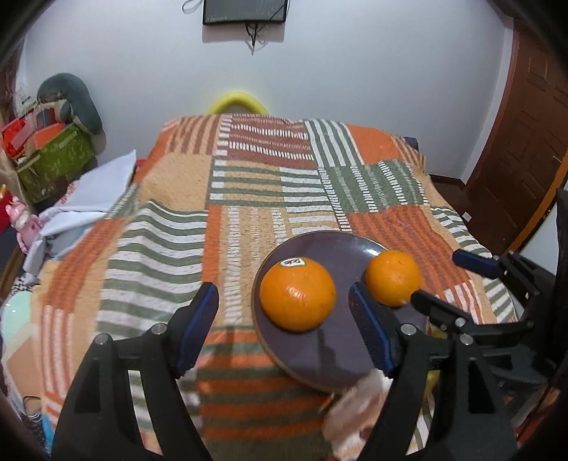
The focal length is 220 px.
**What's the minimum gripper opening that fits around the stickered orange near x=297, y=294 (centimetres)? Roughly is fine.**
Around 6 cm

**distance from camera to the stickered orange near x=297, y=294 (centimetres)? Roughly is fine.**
Around 17 cm

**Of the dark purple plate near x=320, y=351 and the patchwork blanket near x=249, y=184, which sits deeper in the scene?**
The patchwork blanket

